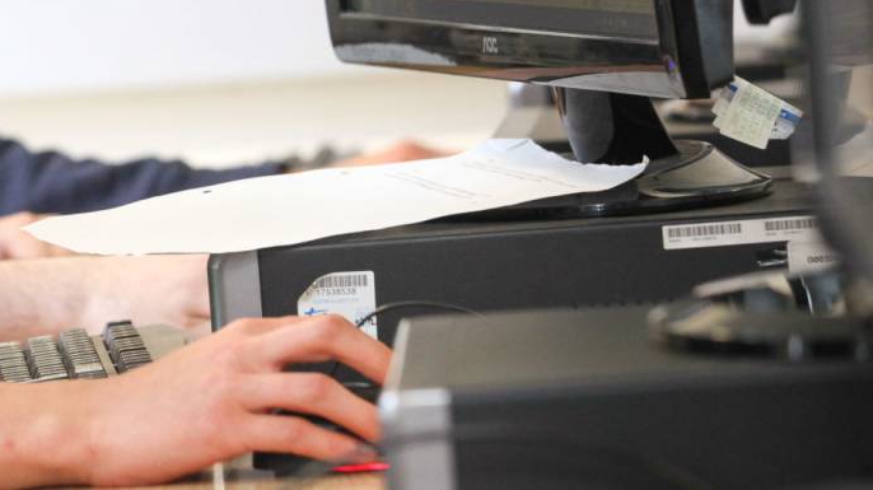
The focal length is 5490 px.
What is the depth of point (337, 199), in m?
2.631
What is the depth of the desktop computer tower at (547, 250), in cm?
253.8
